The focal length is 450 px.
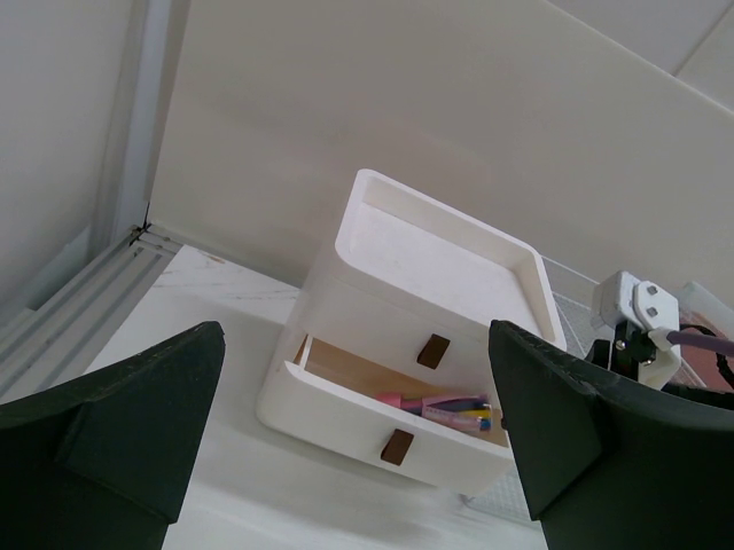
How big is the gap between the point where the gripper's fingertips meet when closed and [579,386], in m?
0.08

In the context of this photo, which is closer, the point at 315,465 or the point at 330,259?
the point at 330,259

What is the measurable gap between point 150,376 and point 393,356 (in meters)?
0.37

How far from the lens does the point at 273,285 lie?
75.7 centimetres

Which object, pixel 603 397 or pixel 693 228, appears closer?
pixel 603 397

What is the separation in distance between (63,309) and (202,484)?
0.978 ft

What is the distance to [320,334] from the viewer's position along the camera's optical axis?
456 millimetres

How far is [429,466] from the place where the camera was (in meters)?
0.47

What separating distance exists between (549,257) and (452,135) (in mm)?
272

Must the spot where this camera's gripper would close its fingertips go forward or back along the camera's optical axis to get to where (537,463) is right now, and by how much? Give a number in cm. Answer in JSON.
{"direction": "back", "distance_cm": 4.1}

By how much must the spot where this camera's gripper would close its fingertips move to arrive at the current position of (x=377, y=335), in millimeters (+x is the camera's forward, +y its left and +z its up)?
(300, -13, -37)

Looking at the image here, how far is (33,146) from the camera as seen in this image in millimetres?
517

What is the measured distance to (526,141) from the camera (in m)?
0.66

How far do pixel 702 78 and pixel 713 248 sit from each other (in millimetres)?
280

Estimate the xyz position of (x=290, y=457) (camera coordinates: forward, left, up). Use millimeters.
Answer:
(521, 93, -205)

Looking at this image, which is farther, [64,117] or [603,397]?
[64,117]

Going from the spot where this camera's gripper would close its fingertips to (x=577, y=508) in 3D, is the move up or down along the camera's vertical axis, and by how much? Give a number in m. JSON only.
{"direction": "down", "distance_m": 0.028}

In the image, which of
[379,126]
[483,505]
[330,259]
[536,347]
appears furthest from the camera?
[379,126]

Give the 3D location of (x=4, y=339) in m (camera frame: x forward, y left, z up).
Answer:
(0.508, 0.419, -0.067)

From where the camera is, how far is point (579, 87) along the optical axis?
0.62m

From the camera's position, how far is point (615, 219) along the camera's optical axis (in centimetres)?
71.9

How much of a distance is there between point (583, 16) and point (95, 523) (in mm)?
718

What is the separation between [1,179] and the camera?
480mm

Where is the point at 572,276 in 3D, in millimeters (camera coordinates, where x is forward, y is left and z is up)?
(735, -333, 8)

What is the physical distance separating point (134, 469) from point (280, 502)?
1.404 feet

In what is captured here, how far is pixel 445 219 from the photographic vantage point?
57.2cm

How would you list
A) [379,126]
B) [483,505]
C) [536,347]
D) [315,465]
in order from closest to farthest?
[536,347]
[315,465]
[483,505]
[379,126]
